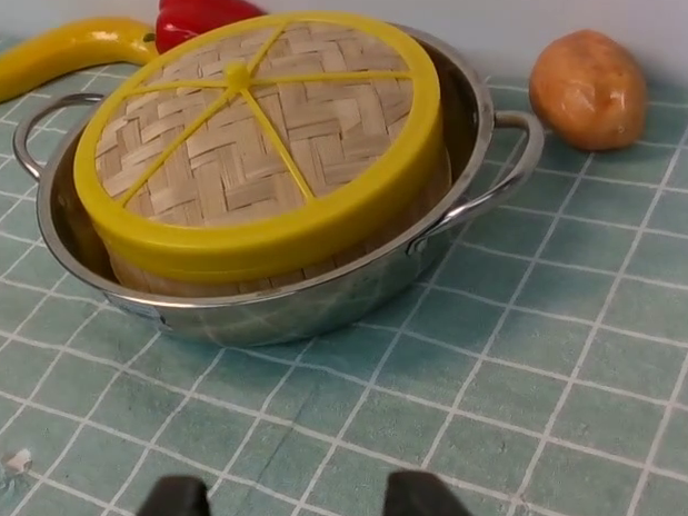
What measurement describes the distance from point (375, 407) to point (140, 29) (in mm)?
461

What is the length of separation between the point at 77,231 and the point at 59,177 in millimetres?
50

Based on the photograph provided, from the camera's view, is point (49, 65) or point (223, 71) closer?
point (223, 71)

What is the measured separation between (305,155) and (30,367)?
219 millimetres

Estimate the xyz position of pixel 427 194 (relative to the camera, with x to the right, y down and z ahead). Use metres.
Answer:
(0.045, -0.035, 0.561)

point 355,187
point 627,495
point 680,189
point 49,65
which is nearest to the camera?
point 627,495

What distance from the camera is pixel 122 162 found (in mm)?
594

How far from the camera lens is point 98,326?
62.5 centimetres

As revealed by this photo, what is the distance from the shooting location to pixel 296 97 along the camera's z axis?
22.87 inches

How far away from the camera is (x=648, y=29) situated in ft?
2.21

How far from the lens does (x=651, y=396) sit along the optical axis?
507mm

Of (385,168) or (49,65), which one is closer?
(385,168)

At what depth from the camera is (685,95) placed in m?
0.69

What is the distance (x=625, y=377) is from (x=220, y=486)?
212 mm

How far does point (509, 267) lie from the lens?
1.952ft

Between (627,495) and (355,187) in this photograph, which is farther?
(355,187)

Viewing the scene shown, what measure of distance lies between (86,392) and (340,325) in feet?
0.51

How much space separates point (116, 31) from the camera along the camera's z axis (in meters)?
0.85

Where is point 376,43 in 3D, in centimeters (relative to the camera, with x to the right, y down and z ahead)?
(1.9, -13.0, 62.1)

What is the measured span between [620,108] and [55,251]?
346mm

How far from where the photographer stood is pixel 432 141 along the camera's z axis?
0.56 metres

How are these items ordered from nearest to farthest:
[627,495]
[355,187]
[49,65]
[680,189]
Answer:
[627,495] → [355,187] → [680,189] → [49,65]

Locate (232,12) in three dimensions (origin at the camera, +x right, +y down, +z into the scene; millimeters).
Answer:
(-88, -193, 794)
